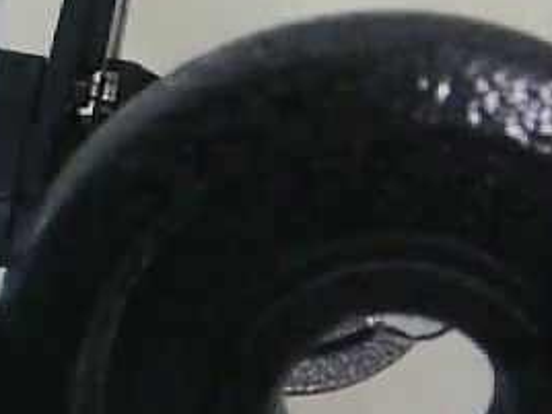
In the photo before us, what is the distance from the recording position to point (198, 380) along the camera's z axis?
0.323 ft

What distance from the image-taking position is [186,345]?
0.320ft

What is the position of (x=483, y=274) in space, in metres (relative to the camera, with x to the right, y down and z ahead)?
(0.019, 0.006, 0.095)

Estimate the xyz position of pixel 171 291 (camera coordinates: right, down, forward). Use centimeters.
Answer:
(-0.9, 0.8, 9.6)

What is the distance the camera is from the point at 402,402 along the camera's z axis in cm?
10.2

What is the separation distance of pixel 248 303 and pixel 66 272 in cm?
1.7

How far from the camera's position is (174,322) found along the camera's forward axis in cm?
9.7

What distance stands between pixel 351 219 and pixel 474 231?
1.2 cm

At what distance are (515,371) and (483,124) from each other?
0.080 feet

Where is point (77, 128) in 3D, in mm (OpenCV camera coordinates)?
(-57, -23, 305)

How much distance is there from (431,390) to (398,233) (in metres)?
0.01

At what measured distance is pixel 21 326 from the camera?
0.324 ft

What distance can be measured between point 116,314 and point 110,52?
0.24 meters

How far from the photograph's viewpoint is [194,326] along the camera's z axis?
0.319 ft

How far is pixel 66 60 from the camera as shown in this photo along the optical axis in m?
0.31

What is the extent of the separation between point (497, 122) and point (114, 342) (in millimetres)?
40

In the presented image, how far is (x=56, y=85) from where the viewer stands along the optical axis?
30.5 centimetres

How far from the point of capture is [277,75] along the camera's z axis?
9.2 centimetres
